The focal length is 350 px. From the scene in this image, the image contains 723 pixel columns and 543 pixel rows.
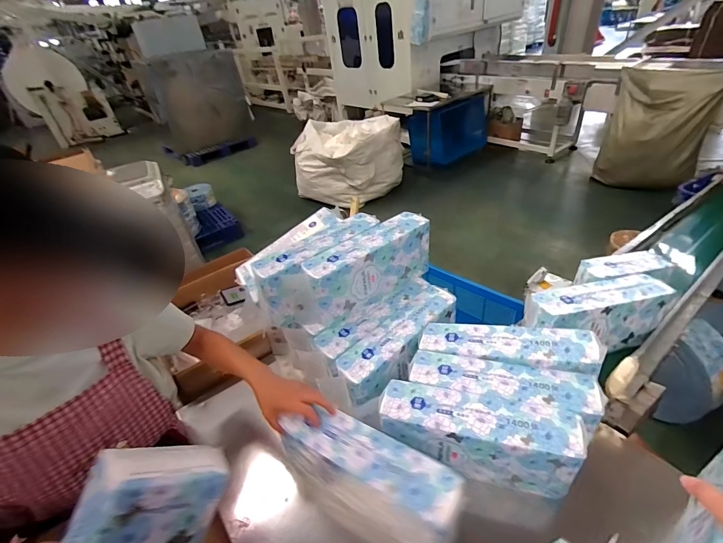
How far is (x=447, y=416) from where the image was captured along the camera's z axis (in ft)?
2.158

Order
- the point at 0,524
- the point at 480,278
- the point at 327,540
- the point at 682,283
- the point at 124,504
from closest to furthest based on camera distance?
the point at 124,504 < the point at 0,524 < the point at 327,540 < the point at 682,283 < the point at 480,278

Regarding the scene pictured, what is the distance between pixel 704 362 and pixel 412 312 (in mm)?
1246

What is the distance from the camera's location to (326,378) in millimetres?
857

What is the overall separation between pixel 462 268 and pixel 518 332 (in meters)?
1.844

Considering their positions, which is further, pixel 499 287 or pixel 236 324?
pixel 499 287

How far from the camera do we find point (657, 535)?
614 millimetres

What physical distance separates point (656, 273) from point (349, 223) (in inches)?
32.17

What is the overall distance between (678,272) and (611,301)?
1.076 ft

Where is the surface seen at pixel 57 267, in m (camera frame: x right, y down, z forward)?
(-0.456, -0.006, 0.531)

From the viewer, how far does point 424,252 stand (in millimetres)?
965

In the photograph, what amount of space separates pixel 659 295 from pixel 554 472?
50.6cm

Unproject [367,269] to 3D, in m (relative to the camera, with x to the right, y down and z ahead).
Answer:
(0.014, -0.005, 0.859)

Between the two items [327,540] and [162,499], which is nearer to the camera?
[162,499]

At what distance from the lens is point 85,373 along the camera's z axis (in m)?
0.579

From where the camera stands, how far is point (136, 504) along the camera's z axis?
44.9 cm

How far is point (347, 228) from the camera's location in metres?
0.948

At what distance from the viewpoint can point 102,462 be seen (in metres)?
0.480

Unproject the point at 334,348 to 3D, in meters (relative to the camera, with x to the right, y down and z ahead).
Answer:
(-0.061, 0.178, 0.816)

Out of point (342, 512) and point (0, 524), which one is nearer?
point (0, 524)

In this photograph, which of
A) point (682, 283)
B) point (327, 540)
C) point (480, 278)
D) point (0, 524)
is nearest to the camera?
point (0, 524)

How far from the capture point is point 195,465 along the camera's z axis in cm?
53.3

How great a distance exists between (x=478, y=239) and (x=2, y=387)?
2.492 m
